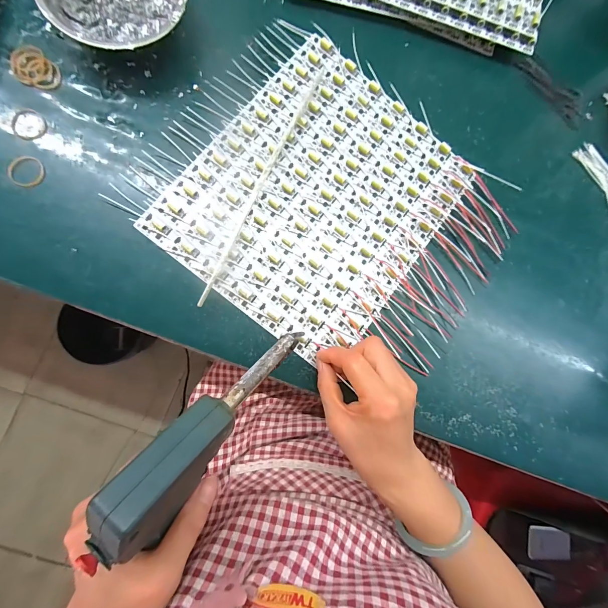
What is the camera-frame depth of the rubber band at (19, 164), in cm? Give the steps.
Edges: (6, 171), (45, 171)
Actual size across the line of sight ~ 3.6 cm
Size in the image = 45 - 6 = 39 px
Focal length ~ 300 px
Distance from the camera = focal length * actual size / size in the image = 300 * 3.6 / 39 = 27.7 cm
